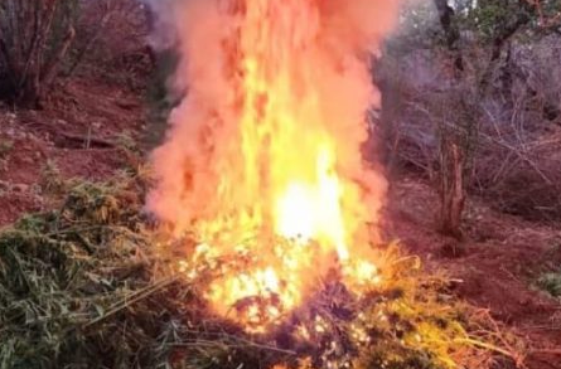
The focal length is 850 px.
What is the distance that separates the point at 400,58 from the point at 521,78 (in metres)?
2.09

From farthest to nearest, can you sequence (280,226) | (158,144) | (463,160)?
(463,160), (158,144), (280,226)

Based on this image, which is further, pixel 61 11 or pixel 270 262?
pixel 61 11

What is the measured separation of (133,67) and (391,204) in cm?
578

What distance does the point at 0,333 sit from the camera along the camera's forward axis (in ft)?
15.1

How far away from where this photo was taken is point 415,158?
1207 cm

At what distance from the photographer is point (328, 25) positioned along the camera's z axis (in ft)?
20.6

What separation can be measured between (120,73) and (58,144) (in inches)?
143

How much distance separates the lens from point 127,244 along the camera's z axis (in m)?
5.50

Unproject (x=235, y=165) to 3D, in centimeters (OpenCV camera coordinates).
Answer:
(-31, -13, 578)

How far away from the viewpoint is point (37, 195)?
317 inches

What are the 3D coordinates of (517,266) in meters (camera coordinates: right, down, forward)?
(2.42, 0.84, 8.58)

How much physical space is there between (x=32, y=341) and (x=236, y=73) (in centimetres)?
233

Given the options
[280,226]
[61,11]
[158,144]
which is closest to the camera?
[280,226]

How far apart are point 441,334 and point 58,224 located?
2.69 meters

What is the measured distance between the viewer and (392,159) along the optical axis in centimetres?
1156

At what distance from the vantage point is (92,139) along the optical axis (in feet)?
34.8

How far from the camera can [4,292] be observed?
16.4 ft

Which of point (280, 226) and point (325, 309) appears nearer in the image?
point (325, 309)

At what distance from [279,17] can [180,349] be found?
2.46 m

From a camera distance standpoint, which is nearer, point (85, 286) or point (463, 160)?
point (85, 286)

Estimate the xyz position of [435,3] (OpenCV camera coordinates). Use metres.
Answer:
(2.46, -2.87, 13.50)

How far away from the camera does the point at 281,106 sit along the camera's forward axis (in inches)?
227
